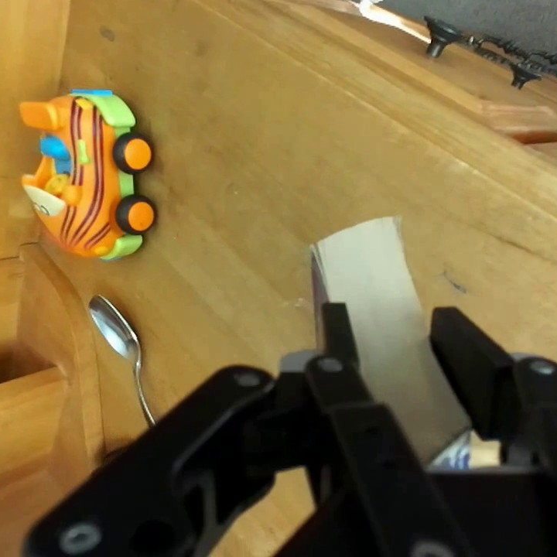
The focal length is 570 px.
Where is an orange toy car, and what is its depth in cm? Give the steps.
Pixel: (95, 215)
Edges: (83, 90), (91, 256)
Span in pixels = sqrt((91 - 83)^2 + (256 - 90)^2) = 166 px
Physical span ≈ 11.4 cm
Depth = focal length * physical span / span in pixels = 570 * 11.4 / 166 = 39.1 cm
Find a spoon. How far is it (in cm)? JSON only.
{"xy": [116, 329], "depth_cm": 46.1}
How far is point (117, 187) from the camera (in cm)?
40.3
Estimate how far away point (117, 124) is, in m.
0.388
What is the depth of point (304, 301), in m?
0.332
